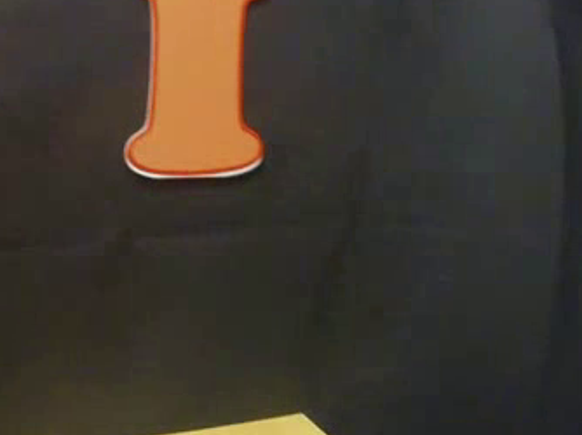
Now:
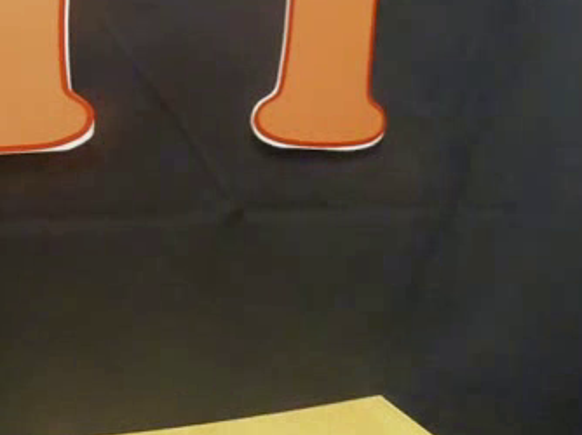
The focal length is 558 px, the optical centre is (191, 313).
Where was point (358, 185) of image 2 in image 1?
[245, 206]
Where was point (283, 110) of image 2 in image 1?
[154, 143]
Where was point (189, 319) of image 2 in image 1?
[89, 339]
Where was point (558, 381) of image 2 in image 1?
[483, 390]
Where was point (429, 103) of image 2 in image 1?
[315, 121]
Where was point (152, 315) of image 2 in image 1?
[55, 336]
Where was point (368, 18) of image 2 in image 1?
[235, 48]
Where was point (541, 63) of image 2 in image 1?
[435, 71]
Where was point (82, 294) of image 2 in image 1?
out of view
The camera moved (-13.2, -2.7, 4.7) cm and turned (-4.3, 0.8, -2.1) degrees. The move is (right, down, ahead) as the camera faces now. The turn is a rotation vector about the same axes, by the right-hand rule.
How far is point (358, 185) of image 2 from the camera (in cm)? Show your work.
In image 1: (245, 206)
Lens distortion: too large to triangulate
Depth ~ 60.5 cm
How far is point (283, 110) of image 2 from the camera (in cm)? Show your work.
In image 1: (154, 143)
Lens distortion: too large to triangulate
Depth ~ 53.8 cm
